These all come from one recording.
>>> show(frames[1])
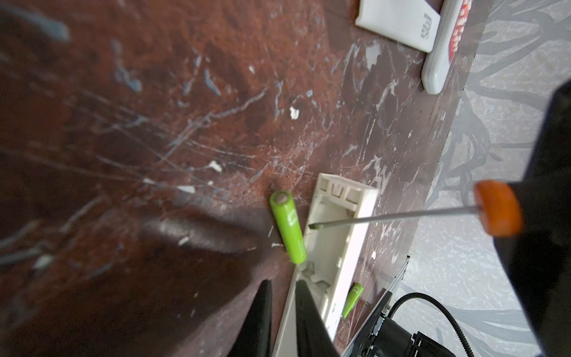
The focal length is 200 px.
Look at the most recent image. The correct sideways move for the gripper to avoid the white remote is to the left.
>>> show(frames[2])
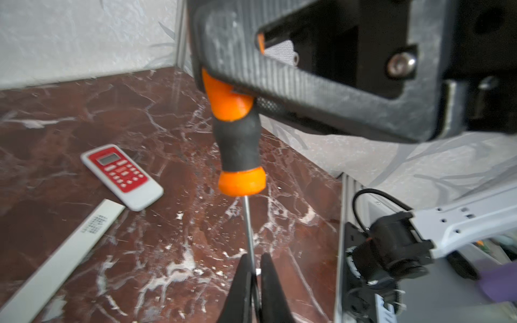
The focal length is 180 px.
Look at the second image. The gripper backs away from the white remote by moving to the right.
